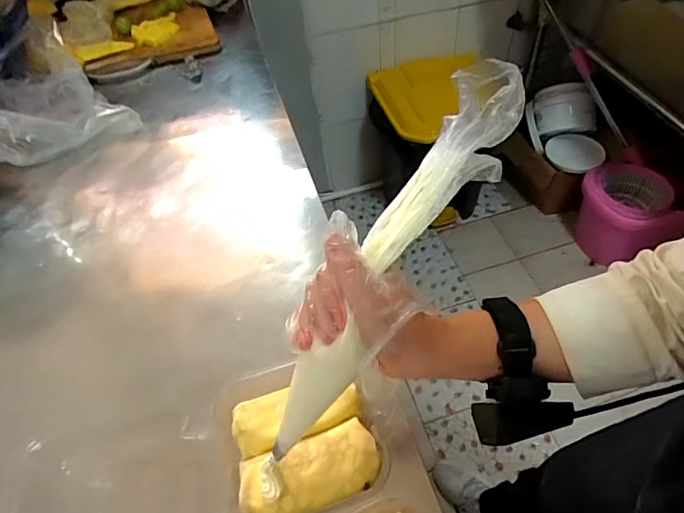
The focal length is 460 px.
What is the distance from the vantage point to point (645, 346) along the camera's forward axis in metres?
0.320

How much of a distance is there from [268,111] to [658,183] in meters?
1.193

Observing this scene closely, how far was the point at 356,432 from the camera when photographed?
0.403 metres

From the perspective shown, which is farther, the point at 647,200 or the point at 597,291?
the point at 647,200

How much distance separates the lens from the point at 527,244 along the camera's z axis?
149.9 cm

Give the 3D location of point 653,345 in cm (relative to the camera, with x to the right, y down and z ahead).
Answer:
(22.7, 6.5, 31.9)

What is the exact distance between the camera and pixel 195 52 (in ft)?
2.730

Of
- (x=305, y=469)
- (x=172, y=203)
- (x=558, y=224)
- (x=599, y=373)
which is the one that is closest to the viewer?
(x=599, y=373)

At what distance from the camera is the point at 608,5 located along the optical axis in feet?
3.256

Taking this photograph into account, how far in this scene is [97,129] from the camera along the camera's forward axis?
27.33 inches

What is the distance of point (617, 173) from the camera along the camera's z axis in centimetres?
133.2

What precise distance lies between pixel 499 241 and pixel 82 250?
4.035ft

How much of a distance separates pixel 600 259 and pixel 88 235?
1.397 meters

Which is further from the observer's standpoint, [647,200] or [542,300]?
[647,200]

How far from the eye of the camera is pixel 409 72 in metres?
1.284

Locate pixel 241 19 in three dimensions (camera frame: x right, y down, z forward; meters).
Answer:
(-0.200, -0.479, 0.961)

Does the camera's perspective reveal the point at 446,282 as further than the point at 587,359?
Yes

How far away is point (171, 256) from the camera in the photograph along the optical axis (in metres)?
0.597

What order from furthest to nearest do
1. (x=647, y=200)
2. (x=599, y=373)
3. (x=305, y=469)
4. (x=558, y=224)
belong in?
(x=558, y=224)
(x=647, y=200)
(x=305, y=469)
(x=599, y=373)

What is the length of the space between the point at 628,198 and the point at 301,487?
1386mm

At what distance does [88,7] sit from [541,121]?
126.0 cm

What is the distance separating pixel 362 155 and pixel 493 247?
553 millimetres

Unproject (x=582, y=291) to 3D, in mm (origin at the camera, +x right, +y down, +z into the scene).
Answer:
(192, 28, 354)
